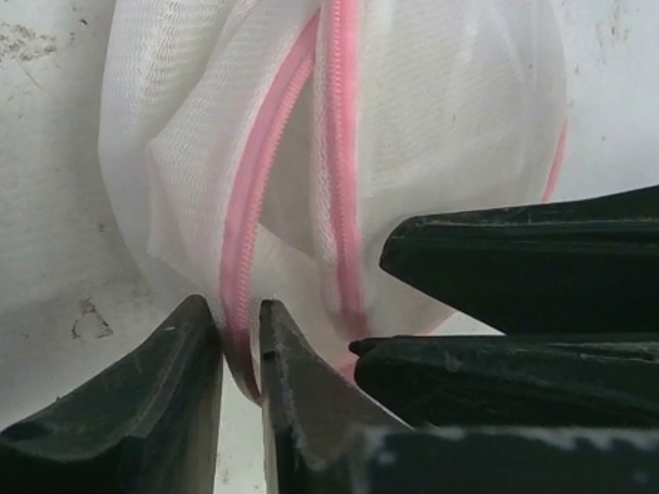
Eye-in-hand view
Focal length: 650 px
Let me check the distance from the spot at pixel (x=217, y=487) to the spot at pixel (x=649, y=37). Answer in cm. -> 42 cm
From where the camera stands, is the spot at pixel (x=304, y=200) or the spot at pixel (x=579, y=87) closer? -> the spot at pixel (x=304, y=200)
I want to know how far the spot at pixel (x=457, y=229) is from the camera. Answer in cm. -> 14 cm
